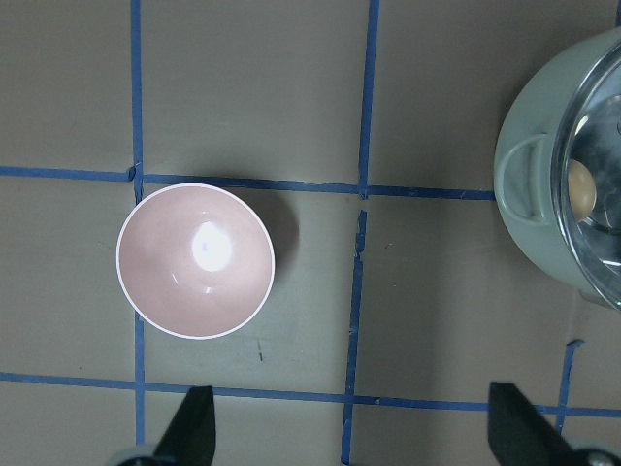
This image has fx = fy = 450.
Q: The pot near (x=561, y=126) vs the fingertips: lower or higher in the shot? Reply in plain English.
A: In the shot, the pot near (x=561, y=126) appears higher than the fingertips.
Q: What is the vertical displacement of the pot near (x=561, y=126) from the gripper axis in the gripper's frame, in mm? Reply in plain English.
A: The pot is 117 mm up.
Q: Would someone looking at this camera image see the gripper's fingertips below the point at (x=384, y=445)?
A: No.
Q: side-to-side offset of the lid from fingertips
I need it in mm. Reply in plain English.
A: About 246 mm right.
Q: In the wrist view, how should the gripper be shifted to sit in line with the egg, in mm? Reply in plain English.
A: Correction is 220 mm right and 67 mm up.
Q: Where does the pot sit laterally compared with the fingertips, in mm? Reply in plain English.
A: 170 mm right, roughly.
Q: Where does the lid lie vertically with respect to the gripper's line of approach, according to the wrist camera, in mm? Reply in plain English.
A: Shift 125 mm up to line up.
